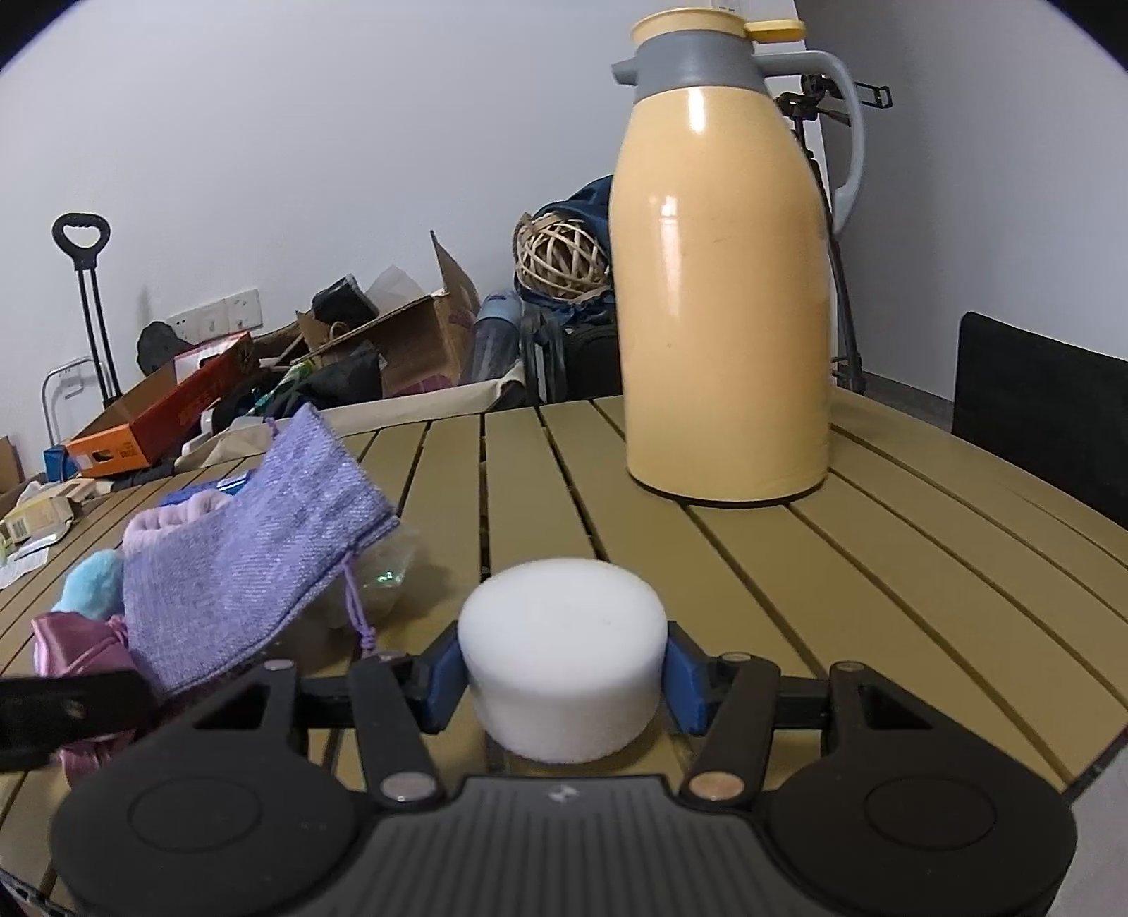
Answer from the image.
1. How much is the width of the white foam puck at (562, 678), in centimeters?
4.7 cm
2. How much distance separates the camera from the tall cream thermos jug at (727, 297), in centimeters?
25.8 cm
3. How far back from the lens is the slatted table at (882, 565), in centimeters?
22.8 cm
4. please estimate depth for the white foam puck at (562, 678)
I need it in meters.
0.110 m
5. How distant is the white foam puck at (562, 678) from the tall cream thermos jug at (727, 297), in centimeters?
22.8 cm
